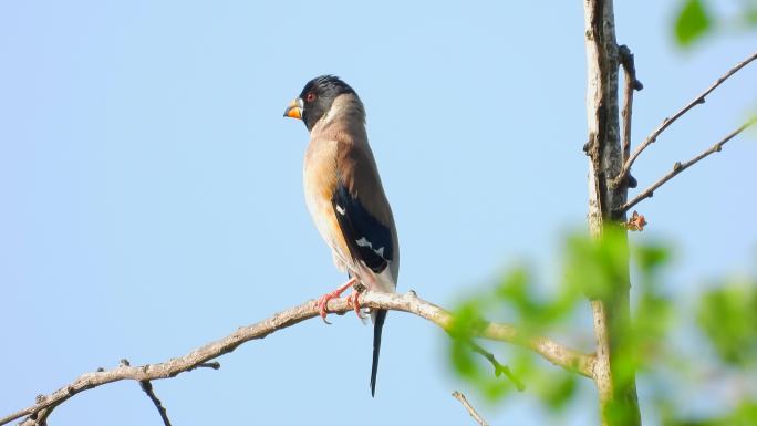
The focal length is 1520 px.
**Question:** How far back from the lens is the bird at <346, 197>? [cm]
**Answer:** approximately 78.6 centimeters

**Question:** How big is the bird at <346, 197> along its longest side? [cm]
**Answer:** approximately 17.0 centimeters

